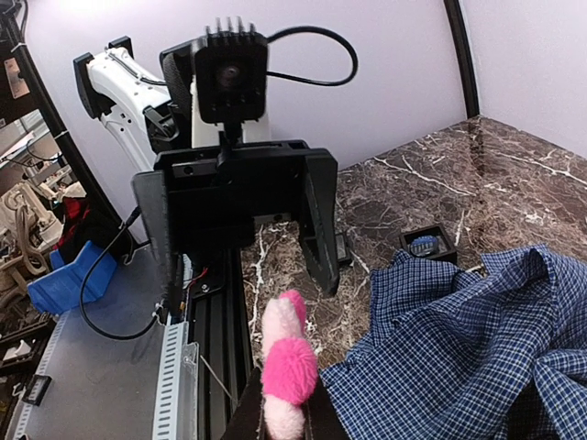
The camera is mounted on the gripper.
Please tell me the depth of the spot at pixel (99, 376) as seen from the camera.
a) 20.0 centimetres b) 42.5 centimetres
b
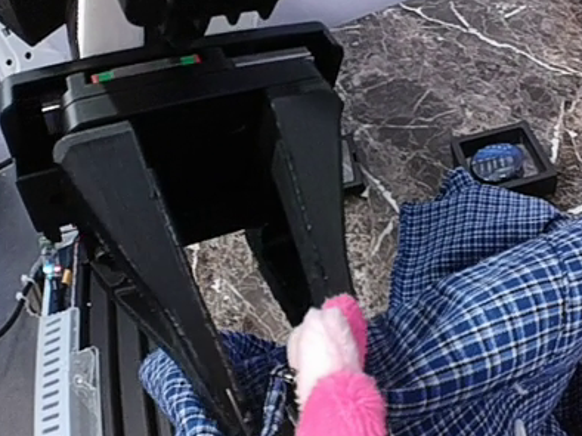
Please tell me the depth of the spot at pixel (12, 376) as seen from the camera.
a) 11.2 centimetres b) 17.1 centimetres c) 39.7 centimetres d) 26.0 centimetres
c
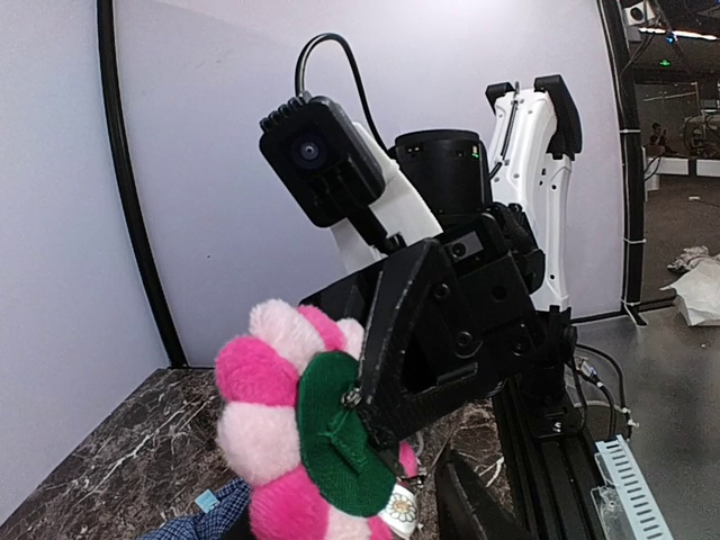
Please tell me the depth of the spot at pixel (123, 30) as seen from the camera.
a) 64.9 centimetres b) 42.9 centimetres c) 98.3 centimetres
a
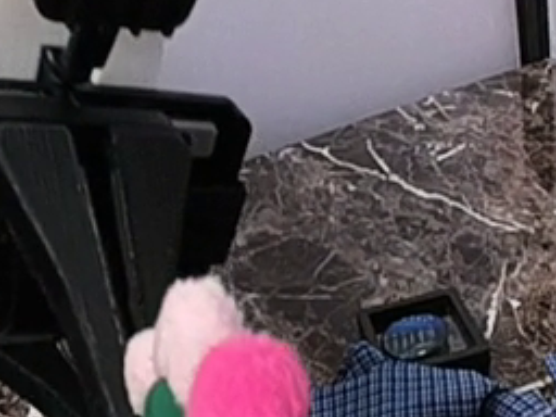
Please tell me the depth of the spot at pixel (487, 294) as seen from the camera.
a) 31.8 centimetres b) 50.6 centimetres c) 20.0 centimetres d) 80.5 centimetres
b
